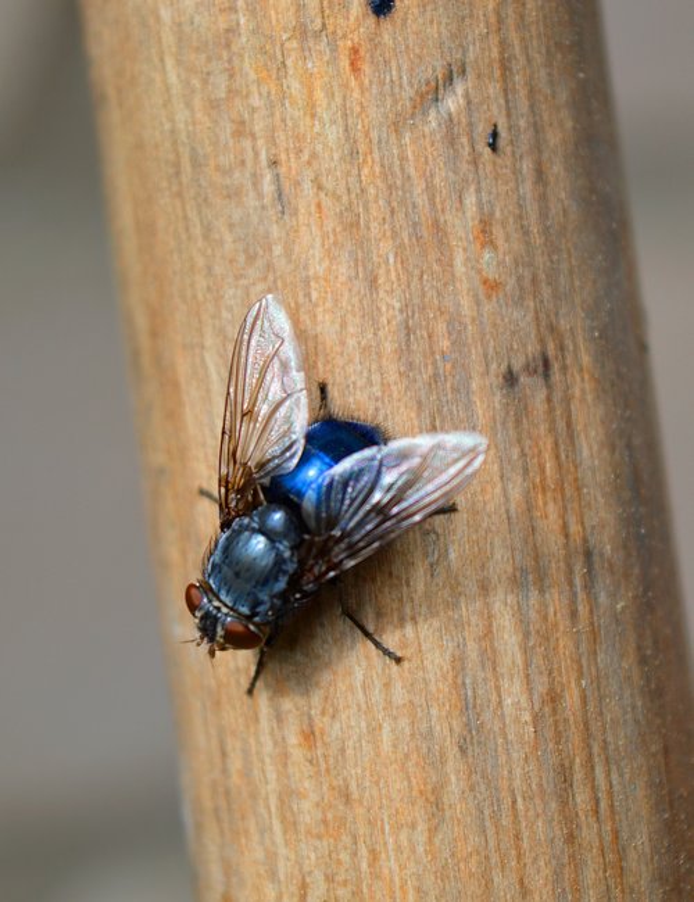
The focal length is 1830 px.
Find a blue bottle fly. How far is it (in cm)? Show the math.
Location: (306, 493)
Edges: (250, 690), (325, 393)
Span in the image = sqrt((325 - 250)**2 + (690 - 393)**2) = 306 px
True span ~ 1.2 cm
Depth = focal length * true span / span in the image = 1830 * 1.2 / 306 = 7.2 cm
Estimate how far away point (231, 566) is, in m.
0.075
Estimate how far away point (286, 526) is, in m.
0.077
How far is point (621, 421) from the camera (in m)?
0.071
